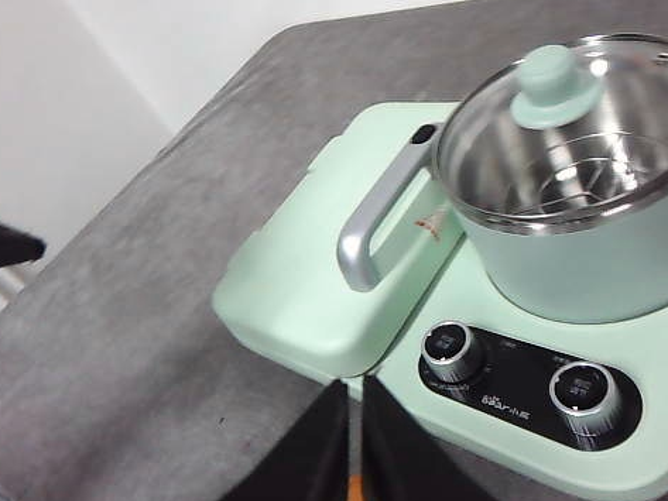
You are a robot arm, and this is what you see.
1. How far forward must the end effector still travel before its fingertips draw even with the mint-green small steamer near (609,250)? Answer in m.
Approx. 0.201 metres.
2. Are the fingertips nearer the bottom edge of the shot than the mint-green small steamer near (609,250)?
Yes.
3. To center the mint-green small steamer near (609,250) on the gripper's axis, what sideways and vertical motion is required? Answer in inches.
Move 5.2 inches to the right and 1.9 inches down.
